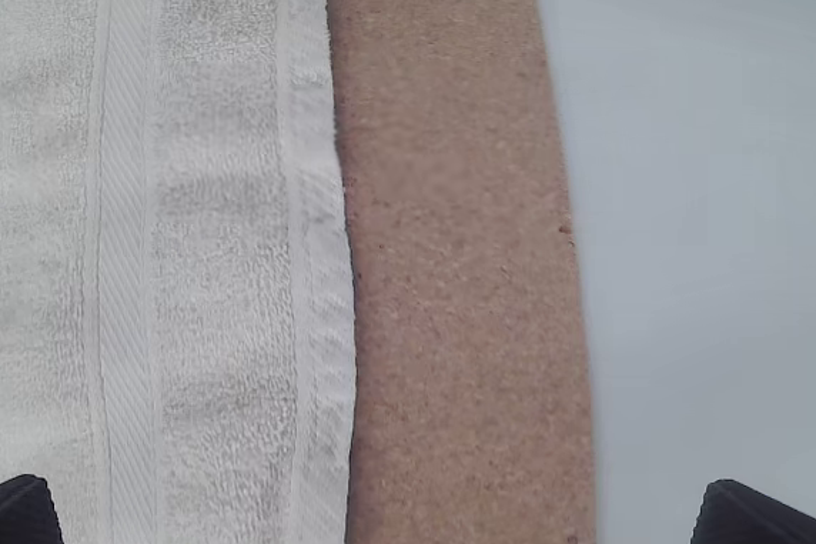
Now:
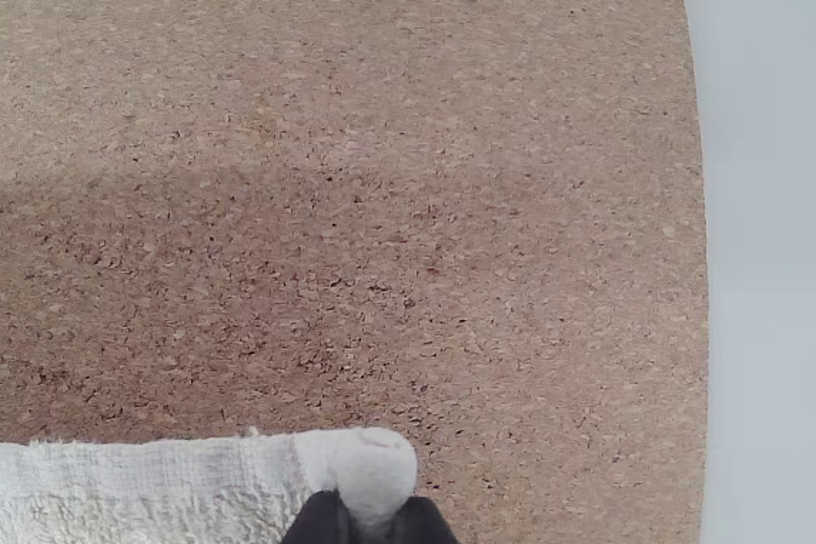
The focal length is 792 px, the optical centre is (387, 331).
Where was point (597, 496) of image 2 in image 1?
[473, 15]
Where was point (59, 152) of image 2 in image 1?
out of view
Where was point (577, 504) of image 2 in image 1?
[461, 19]
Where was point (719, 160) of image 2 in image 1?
out of view
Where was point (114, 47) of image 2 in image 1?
out of view
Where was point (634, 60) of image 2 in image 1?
out of view
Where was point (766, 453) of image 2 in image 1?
[587, 1]
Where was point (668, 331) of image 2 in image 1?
out of view
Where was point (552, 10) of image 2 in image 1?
out of view
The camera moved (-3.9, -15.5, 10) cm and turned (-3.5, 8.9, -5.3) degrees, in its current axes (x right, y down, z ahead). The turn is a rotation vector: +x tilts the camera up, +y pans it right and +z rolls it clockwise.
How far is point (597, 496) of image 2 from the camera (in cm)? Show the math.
Same point in image 1: (473, 15)
Lens distortion: too large to triangulate
Depth ≈ 14.7 cm
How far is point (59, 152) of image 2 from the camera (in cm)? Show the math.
Same point in image 1: out of view, so can't triangulate
Depth ≈ 14.1 cm
